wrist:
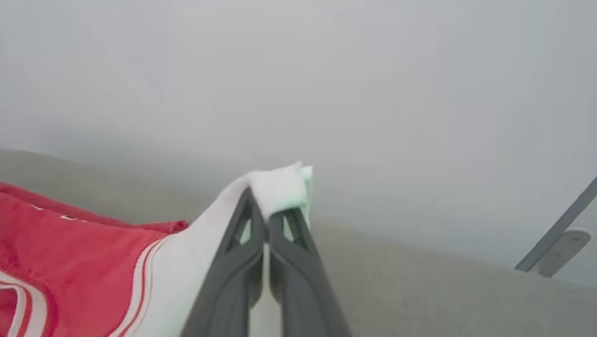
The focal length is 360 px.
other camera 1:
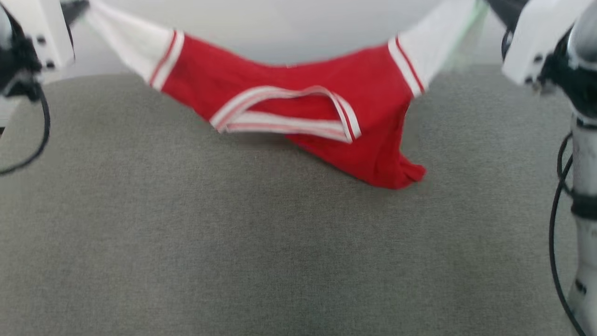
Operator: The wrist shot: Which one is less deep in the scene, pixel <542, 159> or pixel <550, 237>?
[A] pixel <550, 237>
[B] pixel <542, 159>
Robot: [B]
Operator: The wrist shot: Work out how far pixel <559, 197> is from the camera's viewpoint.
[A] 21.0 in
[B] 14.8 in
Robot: [A]
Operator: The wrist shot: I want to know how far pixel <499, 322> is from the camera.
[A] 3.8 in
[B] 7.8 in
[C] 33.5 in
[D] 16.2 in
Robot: [D]
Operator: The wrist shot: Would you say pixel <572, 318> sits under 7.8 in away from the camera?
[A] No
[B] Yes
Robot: [A]
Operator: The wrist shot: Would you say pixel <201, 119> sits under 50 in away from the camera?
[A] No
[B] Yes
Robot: [B]
